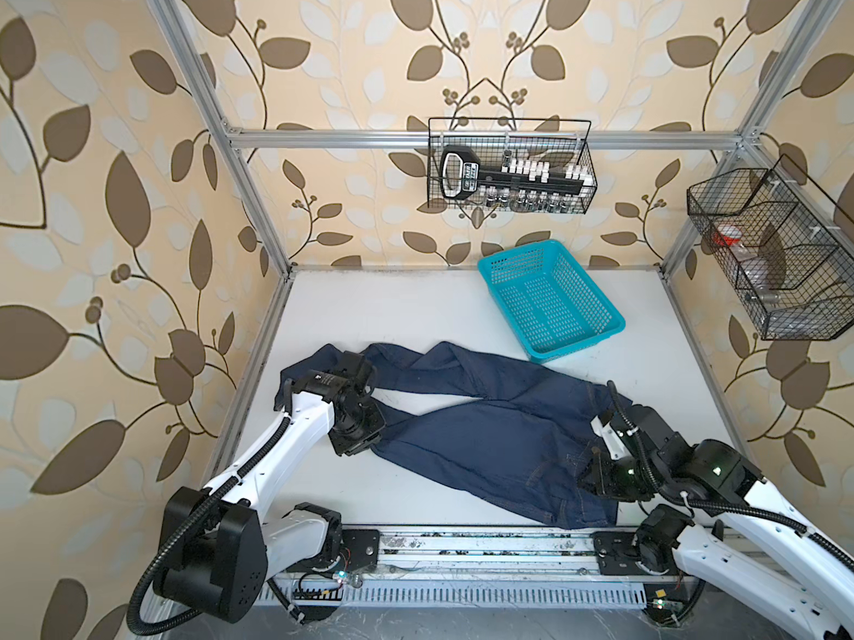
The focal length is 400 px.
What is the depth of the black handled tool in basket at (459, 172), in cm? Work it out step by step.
Actual span ≈ 11.8 cm
Endpoints: (459, 144), (459, 199)
Apparent span = 199 − 144 = 55 px
Depth = focal length × actual span ÷ apparent span = 400 × 11.8 ÷ 55 = 85.8 cm
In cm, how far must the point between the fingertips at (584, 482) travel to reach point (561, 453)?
7.2
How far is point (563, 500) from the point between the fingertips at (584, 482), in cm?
8.1
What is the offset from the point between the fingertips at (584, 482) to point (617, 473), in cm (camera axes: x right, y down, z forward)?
1.9, -5.8, -9.8
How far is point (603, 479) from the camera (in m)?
0.64
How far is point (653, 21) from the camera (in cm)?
76.7
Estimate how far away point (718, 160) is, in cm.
99.3
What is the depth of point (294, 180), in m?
1.03
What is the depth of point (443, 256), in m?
1.24
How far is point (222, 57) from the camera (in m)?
0.82
